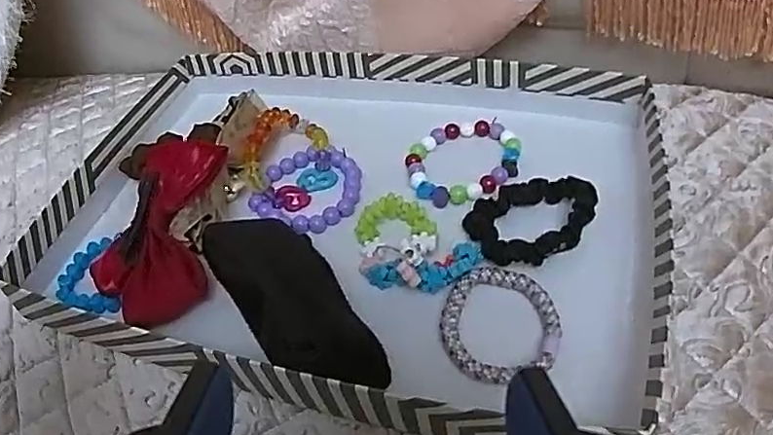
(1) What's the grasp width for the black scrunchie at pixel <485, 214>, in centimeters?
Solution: 6.6 centimeters.
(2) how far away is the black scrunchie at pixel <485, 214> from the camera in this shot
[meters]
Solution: 0.301 meters.
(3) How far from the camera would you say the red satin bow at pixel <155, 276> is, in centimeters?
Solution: 28.9 centimeters.
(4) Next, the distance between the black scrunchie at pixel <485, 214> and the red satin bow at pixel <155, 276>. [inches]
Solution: 6.7 inches.
